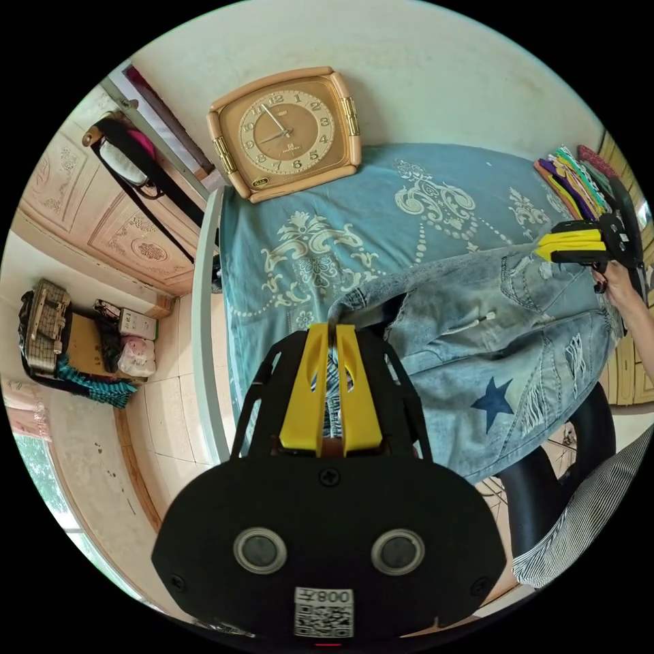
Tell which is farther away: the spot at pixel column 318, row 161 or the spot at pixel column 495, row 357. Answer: The spot at pixel column 318, row 161.
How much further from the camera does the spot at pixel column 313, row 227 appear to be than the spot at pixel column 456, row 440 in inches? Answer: 7.3 inches.
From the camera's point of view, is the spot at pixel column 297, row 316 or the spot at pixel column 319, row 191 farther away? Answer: The spot at pixel column 319, row 191.
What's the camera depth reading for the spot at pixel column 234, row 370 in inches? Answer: 17.6 inches.
